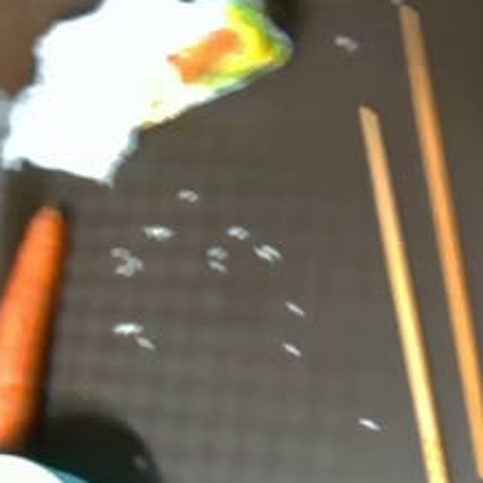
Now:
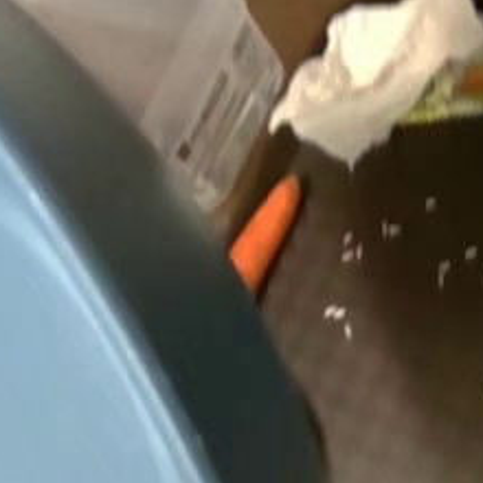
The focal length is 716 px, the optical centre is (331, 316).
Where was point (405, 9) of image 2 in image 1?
[103, 15]
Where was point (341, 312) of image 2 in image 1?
[131, 327]
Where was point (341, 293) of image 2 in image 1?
[128, 307]
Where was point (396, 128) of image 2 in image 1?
[139, 132]
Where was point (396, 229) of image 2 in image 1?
[161, 230]
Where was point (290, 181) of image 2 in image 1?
[46, 212]
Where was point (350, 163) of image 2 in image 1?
[103, 178]
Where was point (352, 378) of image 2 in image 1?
[160, 387]
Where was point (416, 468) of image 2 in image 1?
[242, 454]
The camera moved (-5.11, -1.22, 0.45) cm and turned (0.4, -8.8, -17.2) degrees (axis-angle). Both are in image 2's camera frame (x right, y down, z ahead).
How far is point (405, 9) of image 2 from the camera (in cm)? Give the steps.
Same point in image 1: (103, 15)
Lens distortion: small
Corrected for the turn = (103, 15) rotated by (-0.4, 8.8, 17.2) degrees = (312, -8)
Shift in x = 312 - 405 = -93 px
Pixels from centre = 312 - 331 = -19 px
Depth = (focal length × move right - pixels from centre × move ahead) / shift = (716 × (-5.11) - (-19) × 0.45) / (-93) = (-3658.76 - (-8.55)) / (-93) = -3650.21 / (-93) = 39.2 cm
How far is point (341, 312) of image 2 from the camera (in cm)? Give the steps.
Same point in image 1: (131, 327)
Lens distortion: small
Corrected for the turn = (131, 327) rotated by (-0.4, 8.8, 17.2) degrees = (249, 290)
Shift in x = 249 - 341 = -92 px
Pixels from centre = 249 - 331 = -82 px
Depth = (focal length × move right - pixels from centre × move ahead) / shift = (716 × (-5.11) - (-82) × 0.45) / (-92) = (-3658.76 - (-36.9)) / (-92) = -3621.86 / (-92) = 39.4 cm
